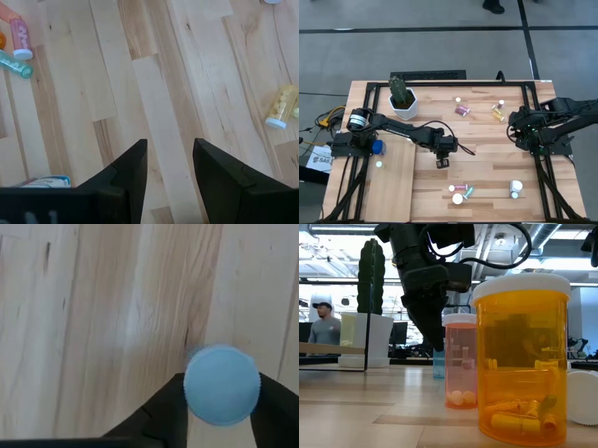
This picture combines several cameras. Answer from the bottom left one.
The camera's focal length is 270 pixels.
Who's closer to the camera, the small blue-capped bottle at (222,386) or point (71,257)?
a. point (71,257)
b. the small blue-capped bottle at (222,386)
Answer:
b
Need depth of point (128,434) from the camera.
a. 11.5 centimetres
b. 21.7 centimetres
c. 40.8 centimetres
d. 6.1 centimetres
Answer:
d
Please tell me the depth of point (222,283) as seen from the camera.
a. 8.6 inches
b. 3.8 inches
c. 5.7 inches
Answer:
c
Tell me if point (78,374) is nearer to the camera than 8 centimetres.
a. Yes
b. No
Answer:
b
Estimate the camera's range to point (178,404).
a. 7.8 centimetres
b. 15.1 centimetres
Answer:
a
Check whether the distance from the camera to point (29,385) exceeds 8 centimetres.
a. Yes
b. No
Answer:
a
